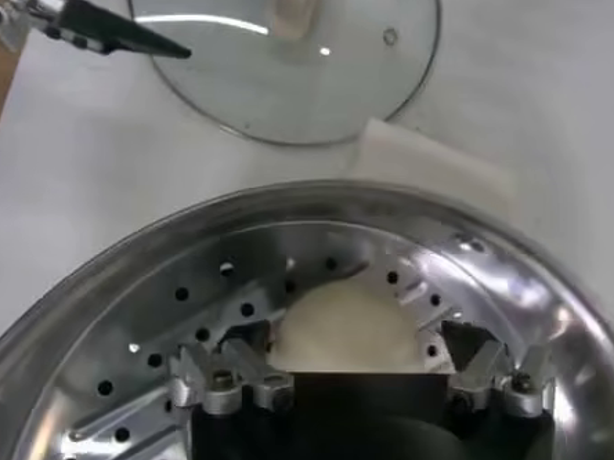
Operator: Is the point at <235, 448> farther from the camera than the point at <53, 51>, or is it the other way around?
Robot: point at <53, 51>
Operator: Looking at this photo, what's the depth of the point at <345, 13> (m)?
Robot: 0.413
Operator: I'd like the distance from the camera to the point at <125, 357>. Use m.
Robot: 0.249
